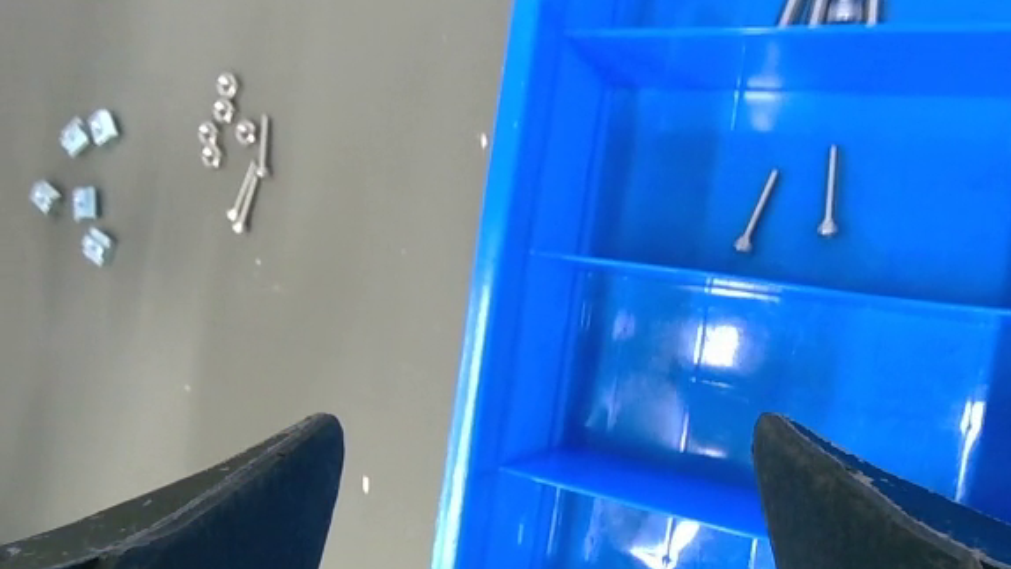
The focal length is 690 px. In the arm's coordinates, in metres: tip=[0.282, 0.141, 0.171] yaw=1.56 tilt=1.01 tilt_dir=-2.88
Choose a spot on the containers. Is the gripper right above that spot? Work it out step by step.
Containers: pixel (499, 310)
Spot straight below the gripper: (696, 409)
Offset right in the image ≈ -0.051 m
Offset up in the image ≈ 0.035 m
Image right, in the arm's axes = (cos(yaw), sin(yaw)) = (cos(1.56), sin(1.56)) = (0.011, 1.000)
Image up, in the arm's axes = (-sin(yaw), cos(yaw)) = (-1.000, 0.011)
Move = offset right × image right + offset up × image up = -0.051 × (0.011, 1.000) + 0.035 × (-1.000, 0.011) = (-0.036, -0.051) m
New position = tip + move = (0.282, 0.141) + (-0.036, -0.051) = (0.246, 0.090) m
Distance to move = √((-0.036)² + (-0.051)²) = 0.062 m
Lined up (within 0.02 m)? 0.062 ≥ 0.02, so no
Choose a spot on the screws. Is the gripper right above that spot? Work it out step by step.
Screws: pixel (756, 210)
Spot straight below the gripper: (696, 409)
Offset right in the image ≈ 0.028 m
Offset up in the image ≈ 0.080 m
Image right, in the arm's axes = (cos(yaw), sin(yaw)) = (cos(1.56), sin(1.56)) = (0.011, 1.000)
Image up, in the arm's axes = (-sin(yaw), cos(yaw)) = (-1.000, 0.011)
Move = offset right × image right + offset up × image up = 0.028 × (0.011, 1.000) + 0.080 × (-1.000, 0.011) = (-0.080, 0.029) m
New position = tip + move = (0.282, 0.141) + (-0.080, 0.029) = (0.202, 0.170) m
Distance to move = √((-0.080)² + 0.029²) = 0.085 m
Lined up (within 0.02 m)? 0.085 ≥ 0.02, so no
